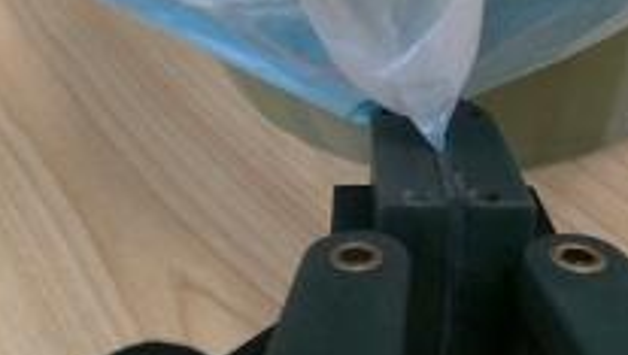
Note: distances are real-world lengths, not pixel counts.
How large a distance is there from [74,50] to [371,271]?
0.574 ft

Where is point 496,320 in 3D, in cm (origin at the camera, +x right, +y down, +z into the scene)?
(2.2, 1.7, 8.0)

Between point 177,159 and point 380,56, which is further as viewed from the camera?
point 177,159

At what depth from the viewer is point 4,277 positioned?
6.81 inches

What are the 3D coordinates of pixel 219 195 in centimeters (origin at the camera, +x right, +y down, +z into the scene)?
(-2.3, 0.4, 17.0)

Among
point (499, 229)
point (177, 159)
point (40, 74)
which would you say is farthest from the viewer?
point (40, 74)

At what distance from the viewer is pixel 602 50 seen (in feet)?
0.40

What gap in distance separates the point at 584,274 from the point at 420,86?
3.5 centimetres

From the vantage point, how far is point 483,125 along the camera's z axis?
0.313ft

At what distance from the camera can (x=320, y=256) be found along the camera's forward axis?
0.238 feet

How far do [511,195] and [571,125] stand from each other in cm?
7.2

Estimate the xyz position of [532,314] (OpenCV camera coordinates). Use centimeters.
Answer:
(2.3, 1.4, 6.8)

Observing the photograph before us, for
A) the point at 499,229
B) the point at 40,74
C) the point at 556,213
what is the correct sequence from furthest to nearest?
the point at 40,74, the point at 556,213, the point at 499,229

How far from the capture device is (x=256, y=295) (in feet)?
0.50

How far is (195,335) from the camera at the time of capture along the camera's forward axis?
15.1 centimetres

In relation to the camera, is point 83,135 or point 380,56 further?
point 83,135

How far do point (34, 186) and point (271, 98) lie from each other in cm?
7.2

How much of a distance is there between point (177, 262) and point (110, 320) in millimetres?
19

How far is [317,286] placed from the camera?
6.8 centimetres

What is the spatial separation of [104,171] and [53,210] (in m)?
0.02

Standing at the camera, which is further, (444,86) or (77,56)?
(77,56)

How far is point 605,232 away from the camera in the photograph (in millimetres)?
139

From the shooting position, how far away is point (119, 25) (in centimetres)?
21.6
